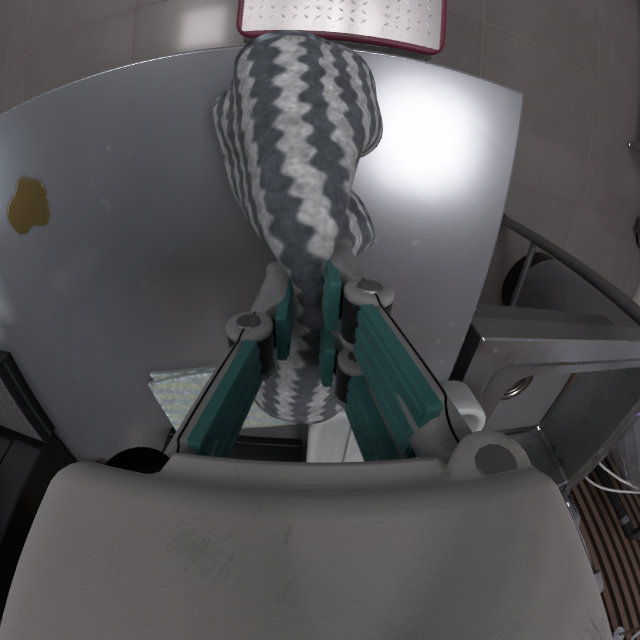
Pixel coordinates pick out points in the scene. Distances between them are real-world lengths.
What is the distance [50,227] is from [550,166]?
4.773ft

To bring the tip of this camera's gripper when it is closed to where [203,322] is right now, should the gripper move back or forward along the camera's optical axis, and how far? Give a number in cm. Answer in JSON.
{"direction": "forward", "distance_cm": 13.2}

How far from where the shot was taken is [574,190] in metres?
0.94

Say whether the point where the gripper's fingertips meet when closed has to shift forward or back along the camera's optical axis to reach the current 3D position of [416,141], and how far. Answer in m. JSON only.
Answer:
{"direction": "forward", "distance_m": 0.054}

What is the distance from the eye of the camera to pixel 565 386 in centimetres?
62.9

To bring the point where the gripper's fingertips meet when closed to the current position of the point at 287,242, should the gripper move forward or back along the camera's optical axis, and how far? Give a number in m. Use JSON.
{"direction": "back", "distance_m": 0.027}

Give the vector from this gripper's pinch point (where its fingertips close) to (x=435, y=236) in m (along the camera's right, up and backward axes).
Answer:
(0.094, 0.054, -0.093)

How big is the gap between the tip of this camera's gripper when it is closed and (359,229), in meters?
0.05

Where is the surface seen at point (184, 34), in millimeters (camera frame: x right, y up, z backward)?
(-446, 939, -655)

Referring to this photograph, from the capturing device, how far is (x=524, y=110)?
795mm

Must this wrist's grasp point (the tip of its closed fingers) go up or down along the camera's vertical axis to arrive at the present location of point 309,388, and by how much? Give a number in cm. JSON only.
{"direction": "down", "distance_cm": 4.2}

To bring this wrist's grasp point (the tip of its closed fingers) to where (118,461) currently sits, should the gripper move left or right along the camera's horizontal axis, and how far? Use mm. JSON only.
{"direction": "left", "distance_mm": 34}

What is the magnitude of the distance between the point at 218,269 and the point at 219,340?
0.07 metres

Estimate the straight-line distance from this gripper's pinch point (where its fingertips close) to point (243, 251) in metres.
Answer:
0.12

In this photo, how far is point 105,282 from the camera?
0.24 metres

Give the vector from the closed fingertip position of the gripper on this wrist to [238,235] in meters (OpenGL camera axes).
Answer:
(-0.055, 0.053, -0.091)

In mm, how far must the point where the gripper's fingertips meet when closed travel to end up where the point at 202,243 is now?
134

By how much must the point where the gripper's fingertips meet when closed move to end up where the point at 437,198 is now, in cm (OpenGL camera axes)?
(9.1, 7.9, -7.7)

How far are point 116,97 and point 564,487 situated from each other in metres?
1.09

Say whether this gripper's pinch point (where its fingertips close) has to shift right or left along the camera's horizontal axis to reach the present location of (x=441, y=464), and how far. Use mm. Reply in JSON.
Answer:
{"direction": "right", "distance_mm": 25}
